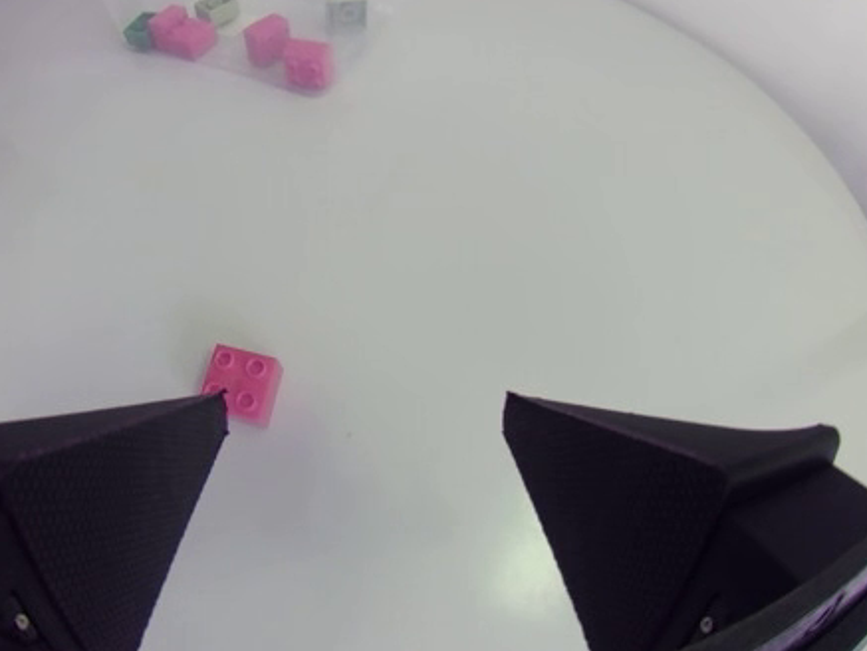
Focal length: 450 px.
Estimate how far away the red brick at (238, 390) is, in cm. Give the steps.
Real size ≈ 3.0 cm
Edges: (232, 416), (248, 352)
Apparent size = √((248 − 232)² + (416 − 352)²) = 66 px
Distance from the camera = focal length × real size / apparent size = 450 × 3.0 / 66 = 20.5 cm
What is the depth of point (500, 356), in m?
0.227
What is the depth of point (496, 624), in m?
0.167
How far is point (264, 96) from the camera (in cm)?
30.9
